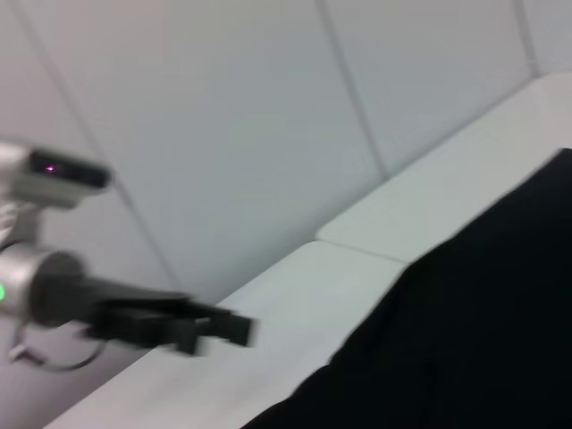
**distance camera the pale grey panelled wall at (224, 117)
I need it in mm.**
777 mm

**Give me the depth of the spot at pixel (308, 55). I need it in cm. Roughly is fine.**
81 cm

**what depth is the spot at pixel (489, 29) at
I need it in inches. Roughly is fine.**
37 in

